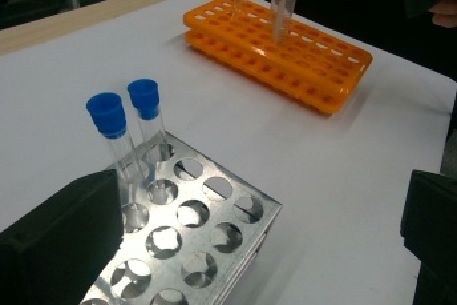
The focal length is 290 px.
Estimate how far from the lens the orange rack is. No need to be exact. The camera is 35 cm from the orange rack.
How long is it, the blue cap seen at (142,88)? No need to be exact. It measures roughly 2 cm.
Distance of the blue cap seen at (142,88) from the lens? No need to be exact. 16 cm or so.
